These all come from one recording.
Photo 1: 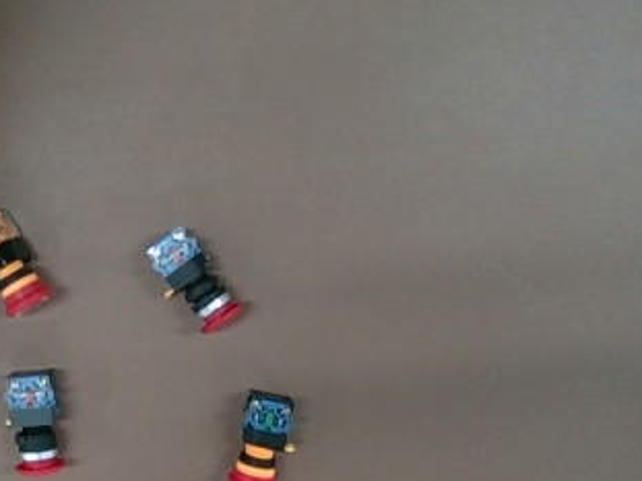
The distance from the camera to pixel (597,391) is 66.5 cm.
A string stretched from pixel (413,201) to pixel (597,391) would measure 21.4 cm.
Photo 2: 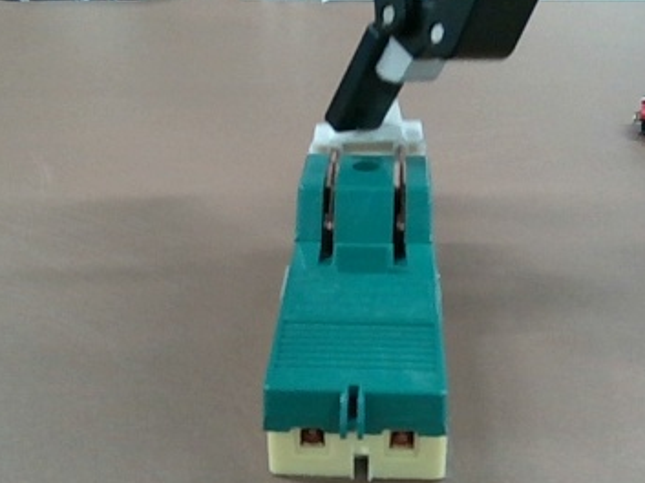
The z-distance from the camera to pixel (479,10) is 19.7 cm.
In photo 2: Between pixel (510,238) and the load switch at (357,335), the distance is 12.7 cm.
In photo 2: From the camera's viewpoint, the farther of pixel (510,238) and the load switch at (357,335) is pixel (510,238).
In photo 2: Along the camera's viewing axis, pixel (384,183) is 21.6 cm out.
